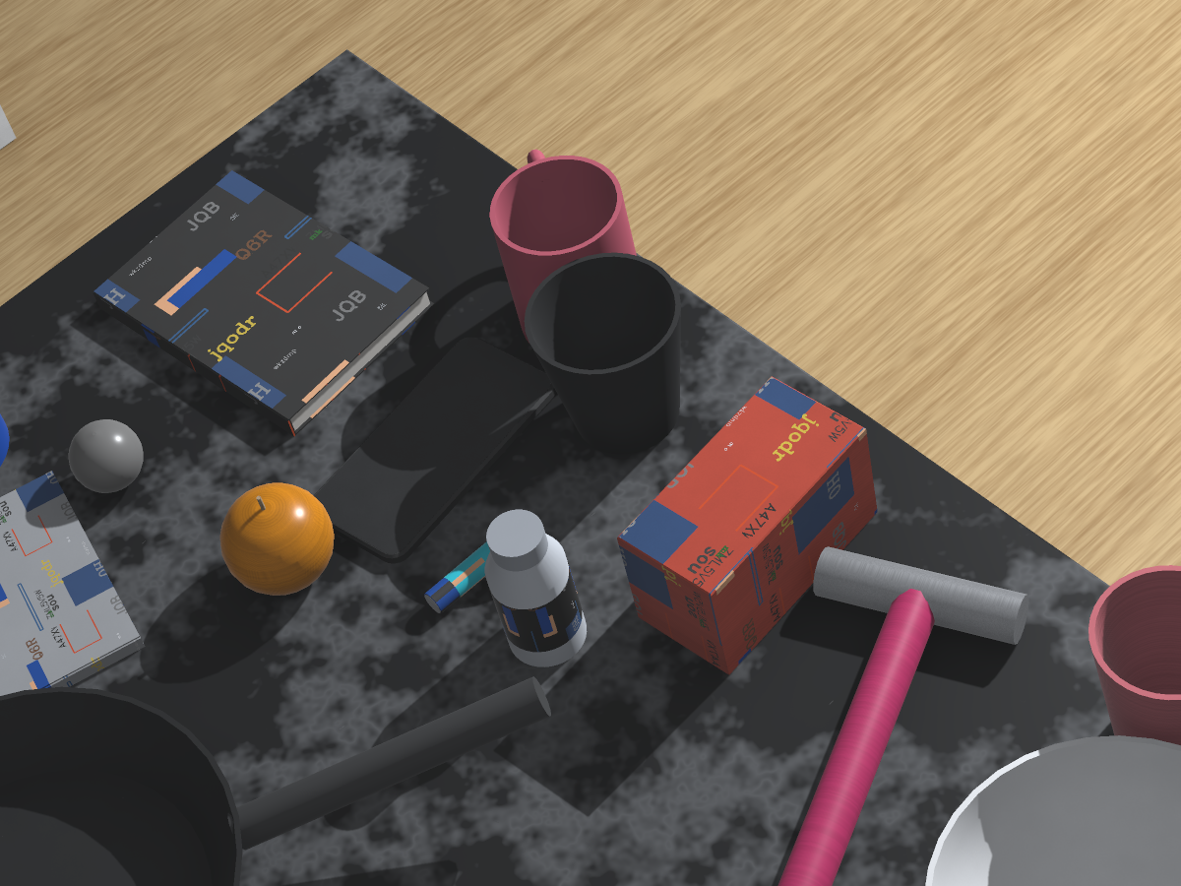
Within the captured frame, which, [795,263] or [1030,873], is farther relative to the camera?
[795,263]

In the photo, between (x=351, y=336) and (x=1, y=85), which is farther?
(x=1, y=85)

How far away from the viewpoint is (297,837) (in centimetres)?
137.1

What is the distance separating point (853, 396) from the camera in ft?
8.516

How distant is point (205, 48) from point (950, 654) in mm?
1901

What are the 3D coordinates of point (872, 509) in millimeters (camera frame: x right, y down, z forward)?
(154, 36, 1428)

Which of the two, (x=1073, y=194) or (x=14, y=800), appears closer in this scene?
(x=14, y=800)

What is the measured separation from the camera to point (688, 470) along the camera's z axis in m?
1.378

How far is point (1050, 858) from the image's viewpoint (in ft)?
4.188

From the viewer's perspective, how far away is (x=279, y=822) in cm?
132.7

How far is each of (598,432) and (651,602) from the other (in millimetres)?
124

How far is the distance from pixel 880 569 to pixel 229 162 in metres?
0.551

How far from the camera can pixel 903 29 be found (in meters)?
2.896

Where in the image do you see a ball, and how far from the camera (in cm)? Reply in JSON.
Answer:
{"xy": [105, 456], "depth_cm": 150.3}

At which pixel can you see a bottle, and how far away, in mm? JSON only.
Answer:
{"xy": [533, 591], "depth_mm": 1357}

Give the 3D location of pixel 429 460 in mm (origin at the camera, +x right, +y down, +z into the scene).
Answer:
(-92, 10, 1499)

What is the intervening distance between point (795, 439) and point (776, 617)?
0.097 m

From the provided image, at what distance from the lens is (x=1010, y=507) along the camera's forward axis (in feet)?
8.148

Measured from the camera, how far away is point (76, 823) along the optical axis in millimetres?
1394
